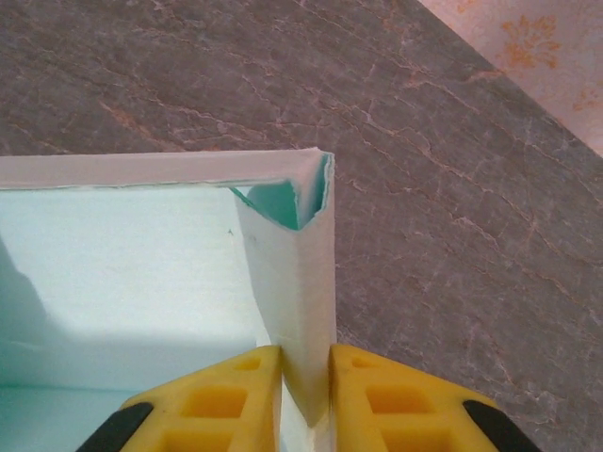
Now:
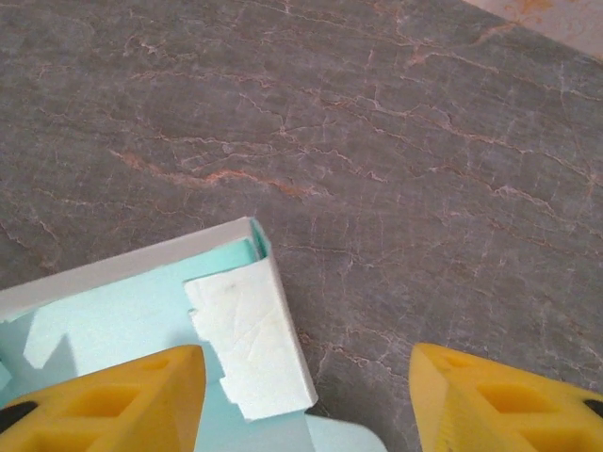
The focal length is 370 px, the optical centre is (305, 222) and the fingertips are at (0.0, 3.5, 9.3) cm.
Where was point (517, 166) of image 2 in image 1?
[477, 201]
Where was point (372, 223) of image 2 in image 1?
[346, 228]
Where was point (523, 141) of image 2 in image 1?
[486, 181]
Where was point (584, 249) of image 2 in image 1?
[515, 283]
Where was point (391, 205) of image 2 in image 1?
[365, 215]
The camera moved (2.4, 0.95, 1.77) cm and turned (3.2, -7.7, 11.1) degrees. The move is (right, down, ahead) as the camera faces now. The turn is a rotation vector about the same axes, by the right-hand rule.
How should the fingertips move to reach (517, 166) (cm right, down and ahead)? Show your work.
Match in image 1: (477, 201)
Lens distortion: small
Without the rotation = (477, 201) rotated by (-3.2, 7.7, -11.1) degrees = (535, 181)
Shift in x = 535 - 517 = 18 px
Pixels from centre = 535 - 305 = 230 px
Depth = (focal length * move right - pixels from centre * move ahead) / shift = (370 * 2.4 - 230 * 1.77) / 18 = (888 - 407.1) / 18 = 480.9 / 18 = 26.7 cm
Right of the camera: about 15.5 cm
Down from the camera: about -4.1 cm
Offset = (right, down, depth) - fingertips = (15.5, -4.1, 26.7) - (0.0, 3.5, 9.3) = (15.5, -7.6, 17.4) cm
If I closed now, would that point be between the fingertips? no
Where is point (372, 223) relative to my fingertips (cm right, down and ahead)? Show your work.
Match in image 1: (346, 228)
Lens distortion: small
Without the rotation = (346, 228) rotated by (-3.2, 7.7, -11.1) degrees = (400, 236)
Shift in x = 400 - 372 = 28 px
Pixels from centre = 400 - 305 = 95 px
Depth = (focal length * move right - pixels from centre * move ahead) / shift = (370 * 2.4 - 95 * 1.77) / 28 = (888 - 168.15) / 28 = 719.85 / 28 = 25.7 cm
Right of the camera = (x - centre x) * depth / focal length = (372 - 305) * 25.7 / 370 = 4.7 cm
Down from the camera = (y - centre y) * depth / focal length = (223 - 222) * 25.7 / 370 = 0.1 cm
Offset = (right, down, depth) - fingertips = (4.7, 0.1, 25.7) - (0.0, 3.5, 9.3) = (4.7, -3.4, 16.4) cm
If I closed now, would that point be between the fingertips? no
